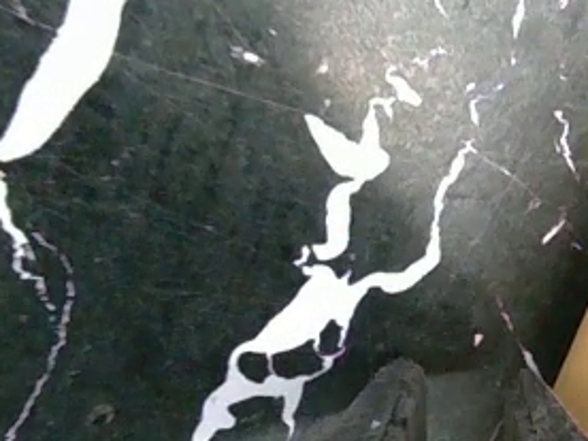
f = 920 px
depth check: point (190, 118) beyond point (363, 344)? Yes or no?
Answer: no
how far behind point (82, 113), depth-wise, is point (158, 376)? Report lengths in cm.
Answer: 2.2 cm
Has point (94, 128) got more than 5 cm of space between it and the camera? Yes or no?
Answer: yes
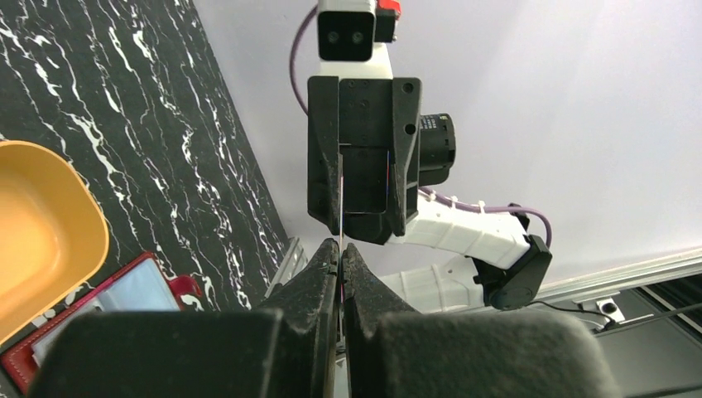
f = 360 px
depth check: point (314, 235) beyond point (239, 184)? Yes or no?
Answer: yes
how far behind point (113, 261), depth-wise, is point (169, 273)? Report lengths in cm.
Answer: 6.8 cm
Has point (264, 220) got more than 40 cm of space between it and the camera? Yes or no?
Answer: yes
